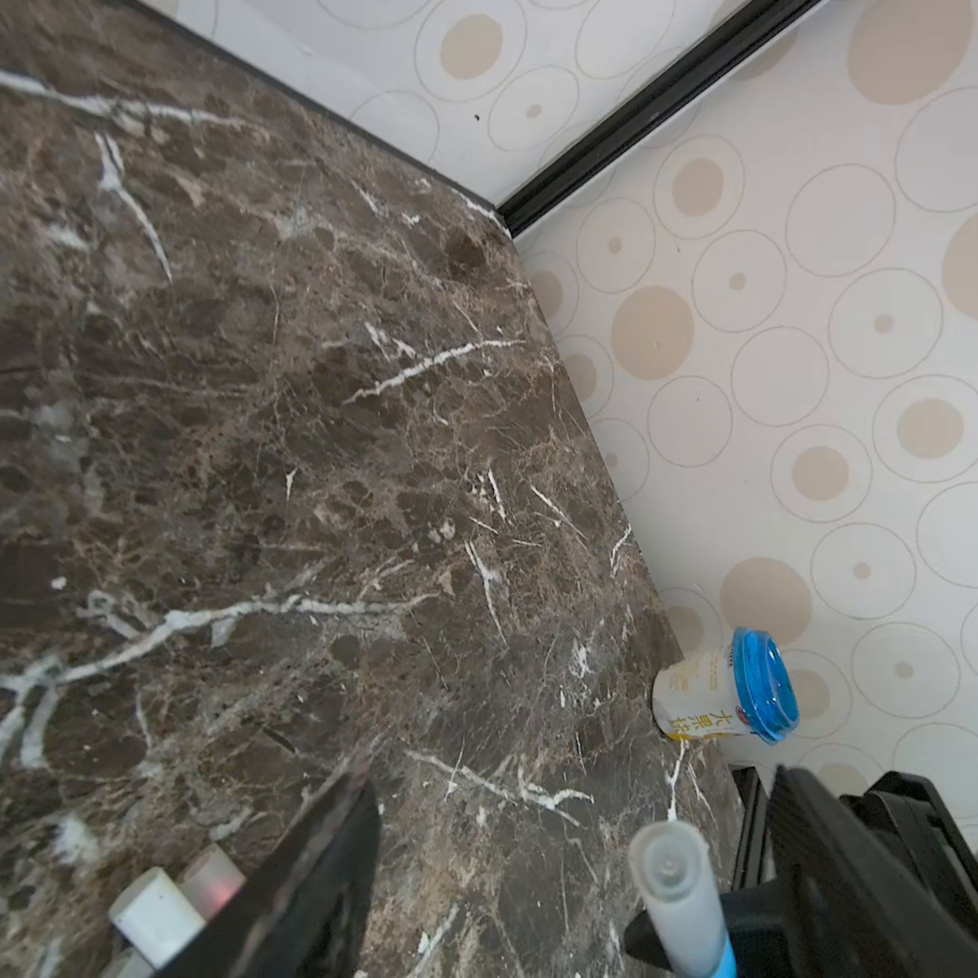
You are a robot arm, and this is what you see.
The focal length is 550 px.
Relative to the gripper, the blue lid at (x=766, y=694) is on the right.
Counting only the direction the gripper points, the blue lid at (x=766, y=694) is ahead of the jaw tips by 27.9 centimetres.
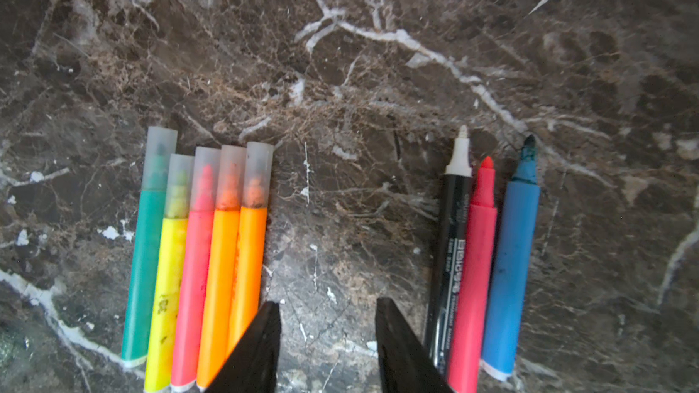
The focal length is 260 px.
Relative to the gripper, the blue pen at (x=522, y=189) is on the right.
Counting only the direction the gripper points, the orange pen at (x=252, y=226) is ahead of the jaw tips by 5.6 centimetres.
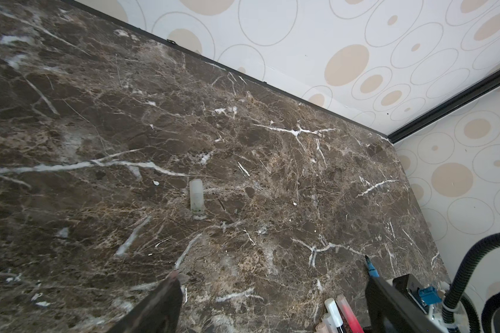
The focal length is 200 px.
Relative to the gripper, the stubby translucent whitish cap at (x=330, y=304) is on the right.
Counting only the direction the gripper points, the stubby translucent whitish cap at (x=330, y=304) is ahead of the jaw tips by 11.5 centimetres.
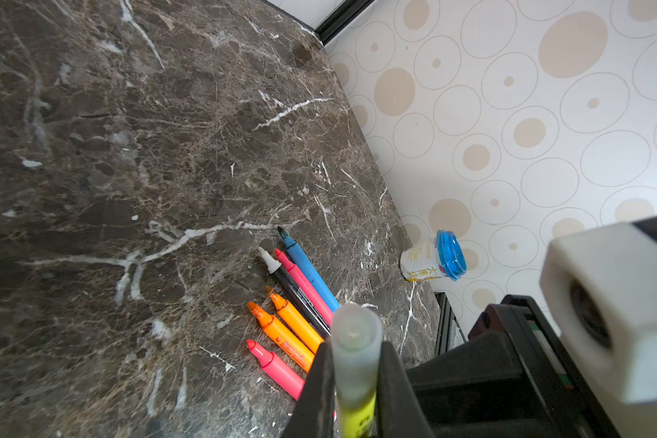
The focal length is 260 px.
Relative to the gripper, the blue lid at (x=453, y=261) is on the right.
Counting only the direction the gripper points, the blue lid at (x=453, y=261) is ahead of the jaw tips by 32.4 centimetres.
